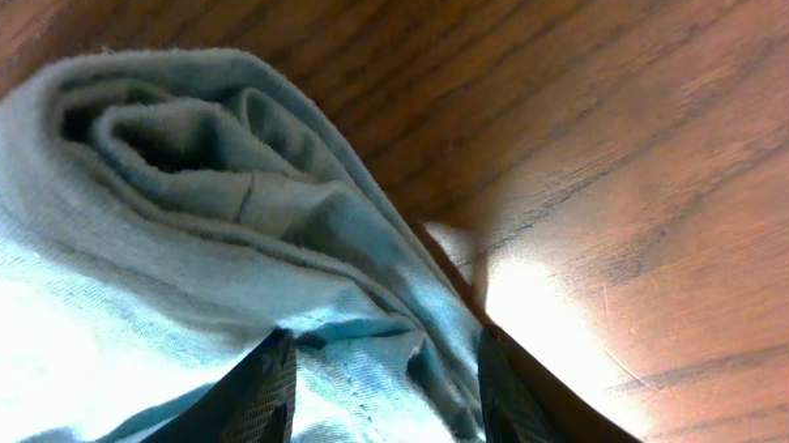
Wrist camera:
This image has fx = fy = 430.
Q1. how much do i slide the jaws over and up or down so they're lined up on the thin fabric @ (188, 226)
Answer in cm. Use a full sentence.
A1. To face the thin fabric head-on, the hand should translate 3.2 cm to the left and 3.9 cm up.

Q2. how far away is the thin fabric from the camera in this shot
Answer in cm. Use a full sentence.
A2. The estimated depth of the thin fabric from the camera is 6.9 cm.

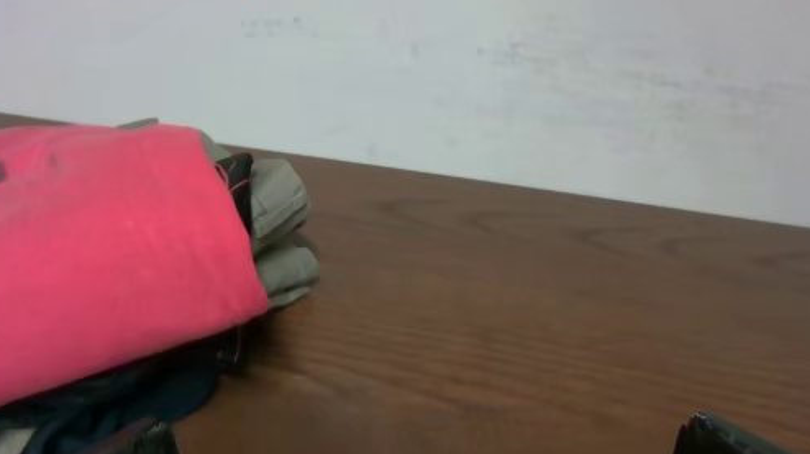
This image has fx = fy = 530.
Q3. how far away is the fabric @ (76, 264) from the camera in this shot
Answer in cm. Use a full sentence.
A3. The estimated depth of the fabric @ (76, 264) from the camera is 20.6 cm.

